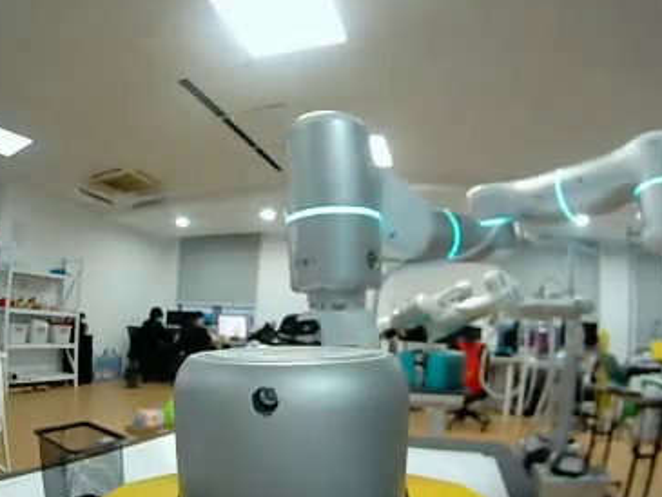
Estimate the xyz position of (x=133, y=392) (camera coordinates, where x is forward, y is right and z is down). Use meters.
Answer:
(4.114, -2.485, 1.748)

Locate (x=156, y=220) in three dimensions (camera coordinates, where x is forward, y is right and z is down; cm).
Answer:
(526.2, -254.0, -48.3)

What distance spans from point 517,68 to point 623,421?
10.695 feet

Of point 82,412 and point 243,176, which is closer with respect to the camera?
point 82,412

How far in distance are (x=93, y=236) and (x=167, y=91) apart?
3316 mm

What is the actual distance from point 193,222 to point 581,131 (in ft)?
16.091

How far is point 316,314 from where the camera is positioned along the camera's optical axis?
1.228 feet

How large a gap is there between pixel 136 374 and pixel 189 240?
2.289 meters

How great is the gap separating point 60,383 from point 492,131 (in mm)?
5767

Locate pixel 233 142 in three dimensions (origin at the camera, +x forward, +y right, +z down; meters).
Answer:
(3.368, -0.873, -0.997)

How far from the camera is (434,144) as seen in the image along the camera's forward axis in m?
3.258

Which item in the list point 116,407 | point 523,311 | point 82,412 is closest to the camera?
point 523,311

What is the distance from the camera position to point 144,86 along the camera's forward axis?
238.0cm

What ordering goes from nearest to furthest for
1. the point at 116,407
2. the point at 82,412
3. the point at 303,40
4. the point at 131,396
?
the point at 303,40 → the point at 82,412 → the point at 116,407 → the point at 131,396

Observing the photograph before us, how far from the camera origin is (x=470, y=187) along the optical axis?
4021 mm

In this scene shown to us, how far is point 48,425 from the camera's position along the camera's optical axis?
7.772 ft

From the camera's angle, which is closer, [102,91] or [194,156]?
[102,91]

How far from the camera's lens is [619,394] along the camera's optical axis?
1627 millimetres

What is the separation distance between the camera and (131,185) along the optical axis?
417.2 cm

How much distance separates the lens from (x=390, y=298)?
5.030m

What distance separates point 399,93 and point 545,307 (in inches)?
67.91

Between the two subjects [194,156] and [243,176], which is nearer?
[194,156]

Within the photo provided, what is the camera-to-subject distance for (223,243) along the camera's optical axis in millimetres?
5783
